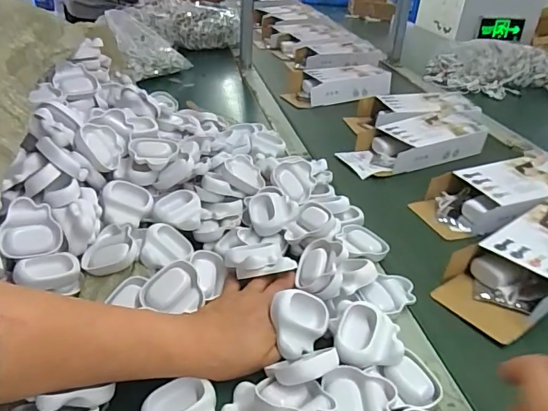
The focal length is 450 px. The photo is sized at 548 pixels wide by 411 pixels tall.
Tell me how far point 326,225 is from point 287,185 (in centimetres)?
10.8

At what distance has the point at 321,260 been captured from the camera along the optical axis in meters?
0.491

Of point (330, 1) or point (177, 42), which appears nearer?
point (177, 42)

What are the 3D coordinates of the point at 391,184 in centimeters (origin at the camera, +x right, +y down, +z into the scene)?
(18.6, -3.3, 71.4)

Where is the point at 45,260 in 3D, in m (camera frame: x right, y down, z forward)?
(-0.247, 0.059, 0.487)

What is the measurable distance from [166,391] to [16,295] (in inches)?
5.78

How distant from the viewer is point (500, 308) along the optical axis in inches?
19.18

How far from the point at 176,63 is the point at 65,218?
734 mm

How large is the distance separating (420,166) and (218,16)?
2.683 ft

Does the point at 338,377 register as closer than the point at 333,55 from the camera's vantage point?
Yes

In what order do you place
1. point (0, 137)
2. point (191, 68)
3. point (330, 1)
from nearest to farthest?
point (0, 137) → point (191, 68) → point (330, 1)

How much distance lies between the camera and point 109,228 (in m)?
0.530

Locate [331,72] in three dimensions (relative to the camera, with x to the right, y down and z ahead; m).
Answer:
(0.133, -0.308, 1.048)

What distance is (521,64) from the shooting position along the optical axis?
1.121m

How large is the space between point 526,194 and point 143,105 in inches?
21.74

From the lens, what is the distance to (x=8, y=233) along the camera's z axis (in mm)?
462

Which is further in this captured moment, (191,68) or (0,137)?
(191,68)

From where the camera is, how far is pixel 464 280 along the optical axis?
0.534 m

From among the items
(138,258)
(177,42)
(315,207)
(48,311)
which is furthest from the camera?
(177,42)

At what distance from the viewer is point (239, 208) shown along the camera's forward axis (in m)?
0.594

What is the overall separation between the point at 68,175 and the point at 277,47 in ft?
3.243

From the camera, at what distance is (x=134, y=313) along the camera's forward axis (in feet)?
1.246

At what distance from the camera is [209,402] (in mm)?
382
